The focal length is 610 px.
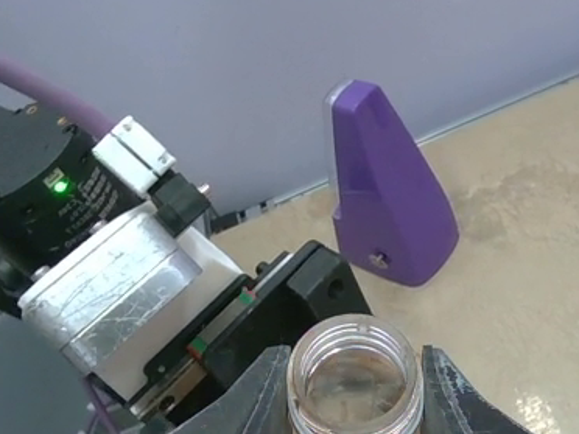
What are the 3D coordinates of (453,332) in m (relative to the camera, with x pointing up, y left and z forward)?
(-0.107, -0.153, 0.551)

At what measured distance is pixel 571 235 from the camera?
1.880 feet

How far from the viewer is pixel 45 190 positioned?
0.749 ft

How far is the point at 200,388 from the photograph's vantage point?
216mm

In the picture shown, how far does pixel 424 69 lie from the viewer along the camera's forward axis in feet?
2.484

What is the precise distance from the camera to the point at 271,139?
0.783 metres

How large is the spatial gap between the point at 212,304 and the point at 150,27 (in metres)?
0.525

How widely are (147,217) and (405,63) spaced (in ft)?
2.047

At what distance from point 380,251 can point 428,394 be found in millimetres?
498

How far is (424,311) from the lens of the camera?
580 millimetres

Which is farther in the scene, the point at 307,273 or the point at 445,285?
the point at 445,285

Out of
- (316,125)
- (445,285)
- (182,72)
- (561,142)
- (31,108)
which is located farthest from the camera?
(316,125)

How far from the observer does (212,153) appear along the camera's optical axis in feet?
2.560

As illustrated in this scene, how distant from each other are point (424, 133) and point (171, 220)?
66.8 cm

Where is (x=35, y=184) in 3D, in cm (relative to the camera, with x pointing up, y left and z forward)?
(1.1, 8.7, 22.6)

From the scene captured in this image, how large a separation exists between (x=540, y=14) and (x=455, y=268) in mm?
352

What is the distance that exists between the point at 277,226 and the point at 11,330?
35.9 centimetres

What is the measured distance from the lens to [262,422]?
96mm

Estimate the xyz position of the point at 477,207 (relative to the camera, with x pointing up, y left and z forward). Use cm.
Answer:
(1.1, -20.2, 64.6)

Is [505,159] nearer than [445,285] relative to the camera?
No

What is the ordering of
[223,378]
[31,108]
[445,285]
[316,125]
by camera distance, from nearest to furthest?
[223,378] → [31,108] → [445,285] → [316,125]

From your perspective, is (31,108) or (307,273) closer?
(307,273)

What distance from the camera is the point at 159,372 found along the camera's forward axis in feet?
0.679
